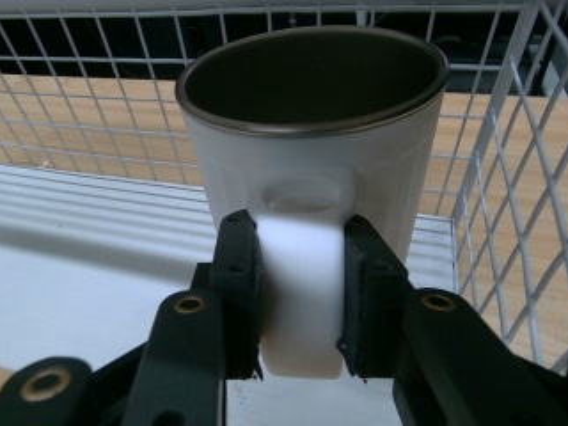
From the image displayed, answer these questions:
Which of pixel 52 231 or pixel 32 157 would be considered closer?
pixel 52 231

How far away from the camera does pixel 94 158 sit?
1.073 ft

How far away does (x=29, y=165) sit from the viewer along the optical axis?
335 millimetres

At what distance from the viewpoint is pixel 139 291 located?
226 millimetres

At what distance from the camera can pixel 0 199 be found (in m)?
0.298

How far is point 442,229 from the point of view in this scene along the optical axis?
0.245 metres

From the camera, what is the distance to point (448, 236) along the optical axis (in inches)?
9.49

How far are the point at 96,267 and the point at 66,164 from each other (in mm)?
143

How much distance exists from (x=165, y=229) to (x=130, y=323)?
0.071m

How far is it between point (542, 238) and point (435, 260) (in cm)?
7.9

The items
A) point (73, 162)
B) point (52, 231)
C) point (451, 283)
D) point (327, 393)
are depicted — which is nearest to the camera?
point (327, 393)

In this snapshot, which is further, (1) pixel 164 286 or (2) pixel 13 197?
(2) pixel 13 197

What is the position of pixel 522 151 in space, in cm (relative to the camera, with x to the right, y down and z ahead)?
(18.7, -4.8, 31.4)

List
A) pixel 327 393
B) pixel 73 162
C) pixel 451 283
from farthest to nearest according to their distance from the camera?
pixel 73 162
pixel 451 283
pixel 327 393

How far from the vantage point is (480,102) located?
0.376 meters

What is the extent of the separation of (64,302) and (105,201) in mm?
90

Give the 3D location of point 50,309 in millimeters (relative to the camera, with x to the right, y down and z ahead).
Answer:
(-140, 58, 221)

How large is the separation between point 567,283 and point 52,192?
360mm

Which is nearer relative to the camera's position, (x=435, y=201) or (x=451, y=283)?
(x=451, y=283)

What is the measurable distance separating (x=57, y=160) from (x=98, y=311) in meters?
0.188

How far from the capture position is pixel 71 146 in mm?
355

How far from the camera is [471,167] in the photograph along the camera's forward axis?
0.725 feet

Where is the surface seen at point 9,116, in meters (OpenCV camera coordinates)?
(-0.306, -0.108, 0.408)
